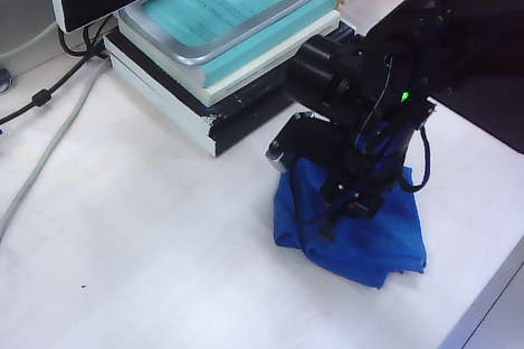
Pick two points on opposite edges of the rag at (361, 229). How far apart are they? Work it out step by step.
Actual span ~ 16.8 cm
Edges: (272, 204), (425, 248)
Span in pixels = sqrt((425 - 272)**2 + (248 - 204)**2) = 159 px
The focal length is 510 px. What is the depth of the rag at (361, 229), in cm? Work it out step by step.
Distance from the camera = focal length * actual span / span in pixels = 510 * 16.8 / 159 = 53.9 cm
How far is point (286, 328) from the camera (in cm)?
51.8
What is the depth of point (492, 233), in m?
0.601
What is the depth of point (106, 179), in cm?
61.1
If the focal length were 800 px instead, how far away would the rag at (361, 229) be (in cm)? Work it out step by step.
Distance from the camera = focal length * actual span / span in pixels = 800 * 16.8 / 159 = 84.5 cm
